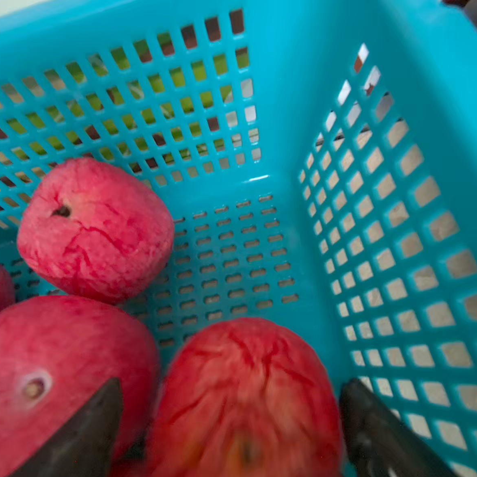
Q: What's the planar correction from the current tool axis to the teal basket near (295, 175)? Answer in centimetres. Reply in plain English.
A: Go 4 centimetres to the right and 5 centimetres up.
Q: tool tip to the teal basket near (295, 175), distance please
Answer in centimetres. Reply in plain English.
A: I estimate 12 centimetres.
